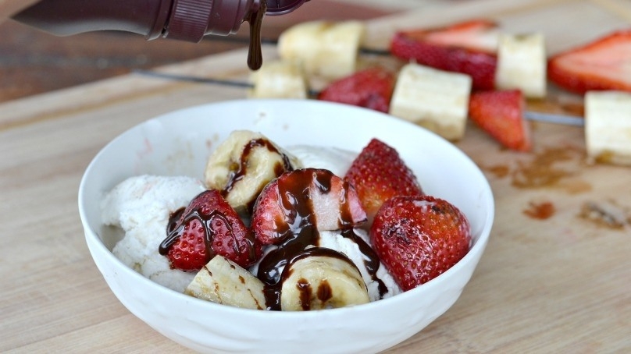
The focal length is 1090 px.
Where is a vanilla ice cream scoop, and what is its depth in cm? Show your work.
Location: (147, 223)
Edge pixels: (146, 175), (151, 279)
Span in pixels = sqrt((151 - 146)**2 + (279 - 175)**2) = 104 px
Real span ~ 3.9 cm
Depth = focal length * real span / span in pixels = 1090 * 3.9 / 104 = 40.9 cm
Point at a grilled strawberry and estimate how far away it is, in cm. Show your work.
Location: (304, 206)
Edge pixels: (252, 216), (357, 196)
Span in pixels = sqrt((357 - 252)**2 + (216 - 196)**2) = 107 px
Real span ~ 3.8 cm
Depth = focal length * real span / span in pixels = 1090 * 3.8 / 107 = 38.7 cm
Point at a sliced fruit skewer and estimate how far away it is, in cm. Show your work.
Location: (315, 94)
Edge pixels: (137, 72), (583, 122)
Span in pixels = sqrt((583 - 137)**2 + (122 - 72)**2) = 449 px
Real span ~ 22.2 cm
Depth = focal length * real span / span in pixels = 1090 * 22.2 / 449 = 53.9 cm
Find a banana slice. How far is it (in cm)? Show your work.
Location: (246, 167)
Edge pixels: (208, 187), (281, 148)
Span in pixels = sqrt((281 - 208)**2 + (187 - 148)**2) = 83 px
Real span ~ 3.1 cm
Depth = focal length * real span / span in pixels = 1090 * 3.1 / 83 = 40.7 cm
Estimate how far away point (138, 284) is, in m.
0.358
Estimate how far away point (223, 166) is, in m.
0.419
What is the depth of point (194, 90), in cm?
58.3
